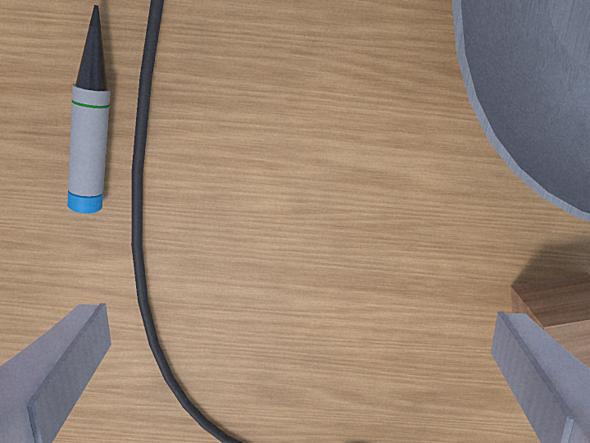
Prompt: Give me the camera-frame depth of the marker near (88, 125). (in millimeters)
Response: 233 mm

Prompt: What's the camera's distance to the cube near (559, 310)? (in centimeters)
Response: 25.3 cm

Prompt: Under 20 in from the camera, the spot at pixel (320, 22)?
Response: yes

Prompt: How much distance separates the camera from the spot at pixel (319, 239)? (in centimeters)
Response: 27.1 cm

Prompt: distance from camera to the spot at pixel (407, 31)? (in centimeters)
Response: 23.3 cm

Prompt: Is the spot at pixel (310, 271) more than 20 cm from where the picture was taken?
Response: yes

